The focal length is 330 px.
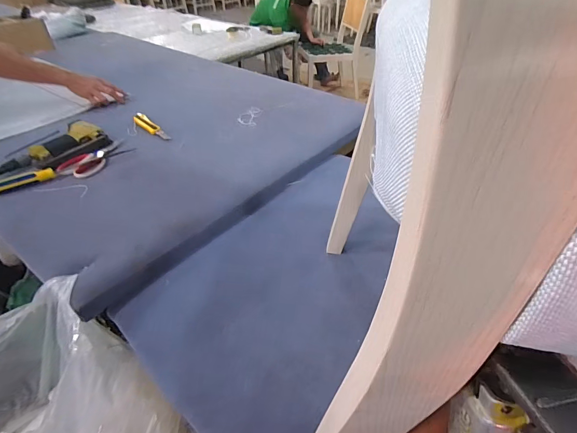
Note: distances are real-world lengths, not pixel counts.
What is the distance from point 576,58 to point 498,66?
0.015 m

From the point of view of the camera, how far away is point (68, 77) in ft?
3.803

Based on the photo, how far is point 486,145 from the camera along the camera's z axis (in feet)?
0.268

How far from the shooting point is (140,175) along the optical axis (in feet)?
2.729

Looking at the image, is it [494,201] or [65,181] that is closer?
[494,201]

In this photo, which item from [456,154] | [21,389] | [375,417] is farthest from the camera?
[21,389]

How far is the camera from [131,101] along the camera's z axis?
1251mm

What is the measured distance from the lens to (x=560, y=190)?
0.280 feet

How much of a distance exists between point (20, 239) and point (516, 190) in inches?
36.54

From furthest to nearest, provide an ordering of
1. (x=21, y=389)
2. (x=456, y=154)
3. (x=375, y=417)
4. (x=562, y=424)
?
(x=21, y=389) > (x=375, y=417) > (x=562, y=424) > (x=456, y=154)

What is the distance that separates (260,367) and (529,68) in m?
0.517

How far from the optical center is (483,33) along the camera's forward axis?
6.7 cm

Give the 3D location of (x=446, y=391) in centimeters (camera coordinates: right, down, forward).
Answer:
(8.3, 9.2, 16.5)

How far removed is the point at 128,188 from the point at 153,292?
0.863 ft

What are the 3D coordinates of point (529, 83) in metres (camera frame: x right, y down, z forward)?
(0.054, -0.030, 0.071)

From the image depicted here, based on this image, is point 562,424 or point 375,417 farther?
point 375,417

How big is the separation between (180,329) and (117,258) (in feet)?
0.617

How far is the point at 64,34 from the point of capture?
197.0cm

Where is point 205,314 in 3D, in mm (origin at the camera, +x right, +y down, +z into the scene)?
(-142, 172, 589)

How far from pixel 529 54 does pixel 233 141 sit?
1.013m

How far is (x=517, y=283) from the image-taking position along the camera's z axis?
10.9 cm

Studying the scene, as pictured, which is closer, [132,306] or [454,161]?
[454,161]

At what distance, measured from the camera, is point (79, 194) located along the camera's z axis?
0.792 m
